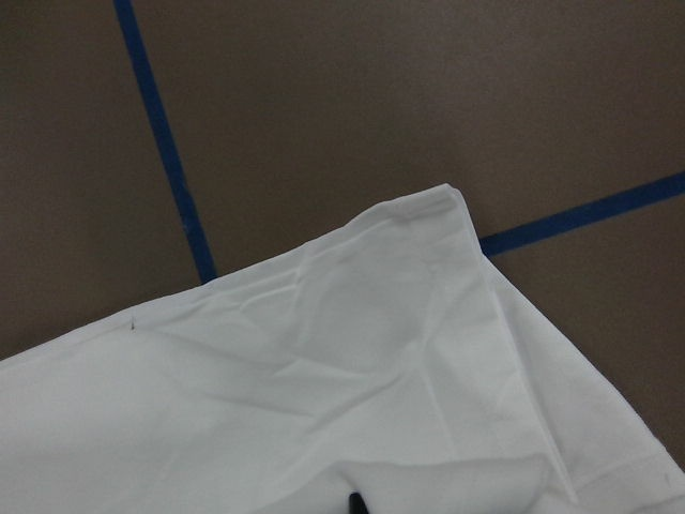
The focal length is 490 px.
Q: Can you tell how far the surface at (598,20) is from the camera?
A: 239 millimetres
Q: What's the as-the-crow-flies distance from the surface at (182,77) to the surface at (647,223)?
A: 247 millimetres
Q: I'd like the distance from the camera to the surface at (647,223).
A: 231 millimetres
